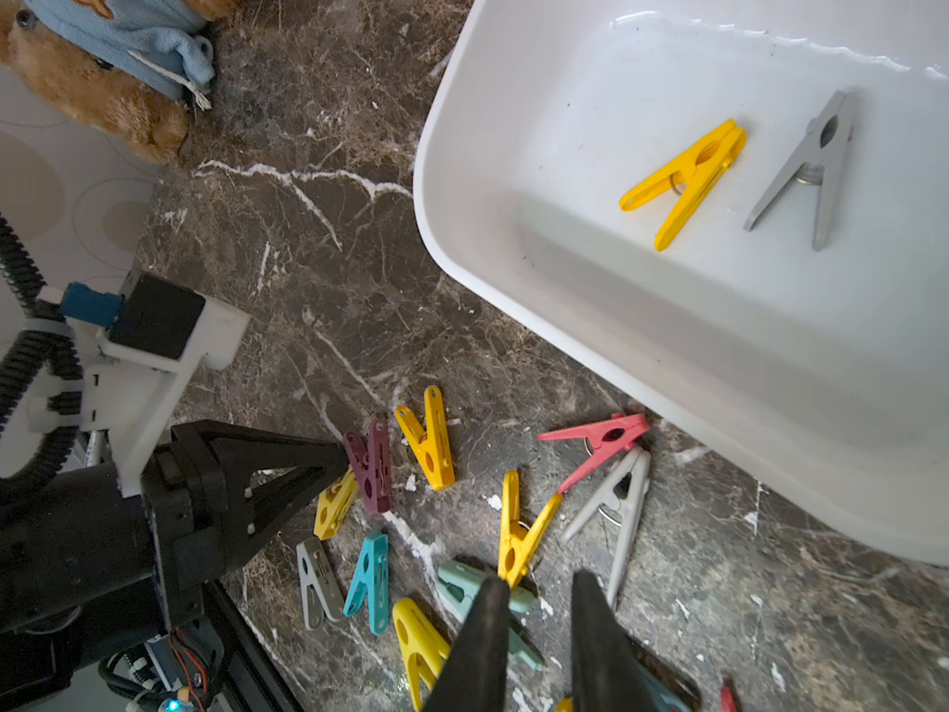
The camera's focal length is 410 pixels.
How much distance separates the camera from the teal clothespin at (x=370, y=581) in m?
Maybe 0.257 m.
Depth to the grey clothespin at (x=813, y=163), please. (Unit: m)
Close to 0.161 m.
How much should the hand move in the plane at right angles to the fingers to point right at the grey clothespin at (x=813, y=163) in m?
0.107 m to the right and 0.082 m up to line up with the grey clothespin at (x=813, y=163).
Which way is the teal clothespin at (x=370, y=581), left or right of the gripper jaws?
Left, judging by the image.
